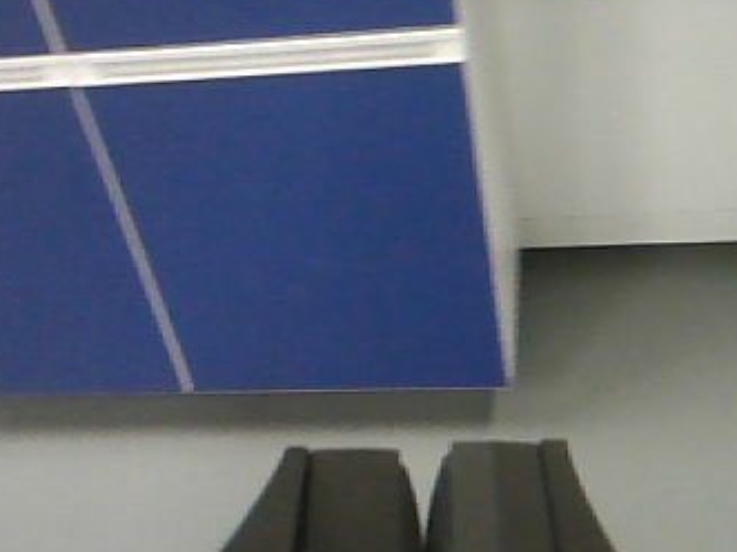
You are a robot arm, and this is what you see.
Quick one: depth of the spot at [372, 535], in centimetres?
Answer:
10.4 cm
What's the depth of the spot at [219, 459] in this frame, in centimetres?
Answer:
137.1 cm
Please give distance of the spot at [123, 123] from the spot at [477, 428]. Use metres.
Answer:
0.560 m
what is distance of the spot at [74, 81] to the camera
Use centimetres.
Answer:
109.0 cm
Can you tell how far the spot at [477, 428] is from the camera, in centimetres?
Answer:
134.3 cm
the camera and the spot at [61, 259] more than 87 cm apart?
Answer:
yes
